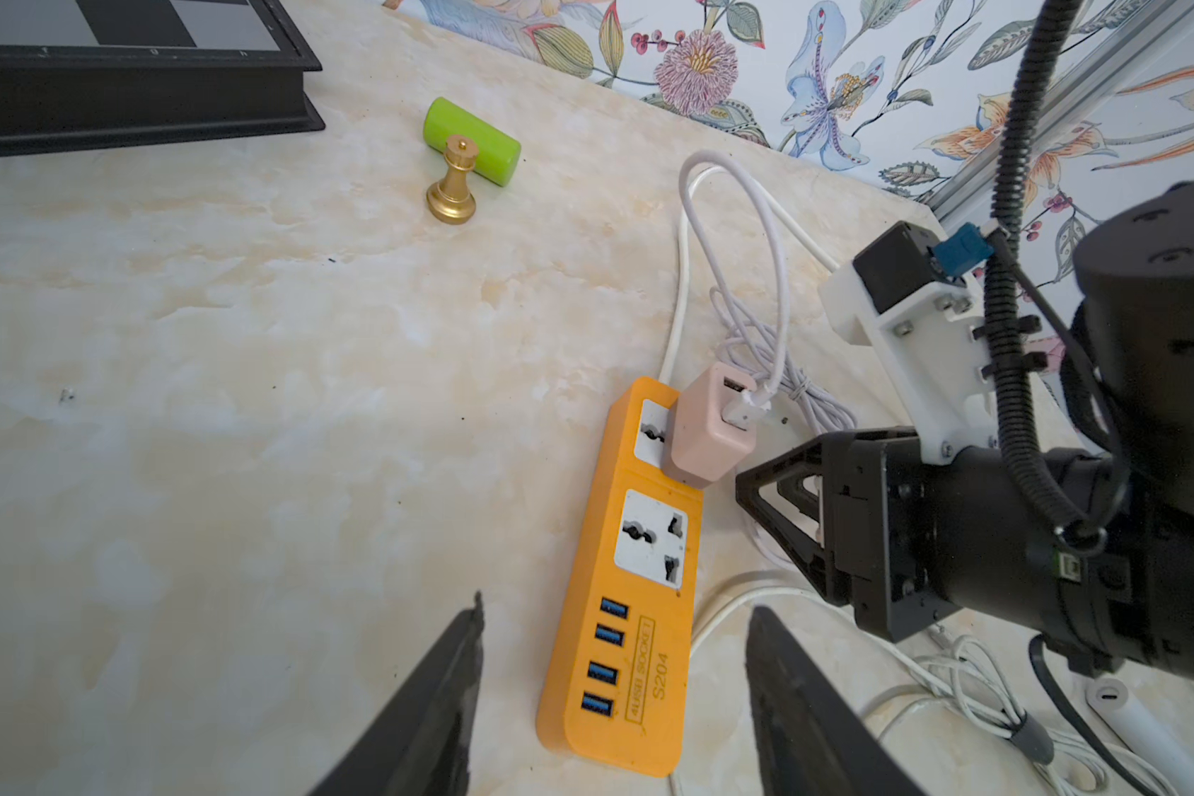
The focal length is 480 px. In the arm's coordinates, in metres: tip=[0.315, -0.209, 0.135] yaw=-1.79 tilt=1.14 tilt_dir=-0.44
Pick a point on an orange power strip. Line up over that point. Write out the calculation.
Orange power strip: pixel (628, 613)
Going straight down, the gripper lands at: (483, 683)
Gap right in the image ~ 0.046 m
Gap up in the image ~ 0.022 m
Image right, in the arm's axes = (cos(yaw), sin(yaw)) = (cos(-1.79), sin(-1.79)) = (-0.217, -0.976)
Image up, in the arm's axes = (-sin(yaw), cos(yaw)) = (0.976, -0.217)
Move = gap right * image right + gap up * image up = 0.046 * (-0.217, -0.976) + 0.022 * (0.976, -0.217) = (0.011, -0.050) m
New position = tip + move = (0.315, -0.209) + (0.011, -0.050) = (0.326, -0.259) m
Distance to move = sqrt(0.011**2 + (-0.050)**2) = 0.051 m
Already lined up (within 0.02 m)? 0.051 >= 0.02, so no
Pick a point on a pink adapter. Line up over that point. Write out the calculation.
Pink adapter: pixel (710, 422)
Going straight down, the gripper lands at: (483, 683)
Gap right in the image ~ 0.066 m
Gap up in the image ~ 0.085 m
Image right, in the arm's axes = (cos(yaw), sin(yaw)) = (cos(-1.79), sin(-1.79)) = (-0.217, -0.976)
Image up, in the arm's axes = (-sin(yaw), cos(yaw)) = (0.976, -0.217)
Move = gap right * image right + gap up * image up = 0.066 * (-0.217, -0.976) + 0.085 * (0.976, -0.217) = (0.069, -0.083) m
New position = tip + move = (0.315, -0.209) + (0.069, -0.083) = (0.384, -0.292) m
Distance to move = sqrt(0.069**2 + (-0.083)**2) = 0.108 m
Already lined up (within 0.02 m)? 0.108 >= 0.02, so no
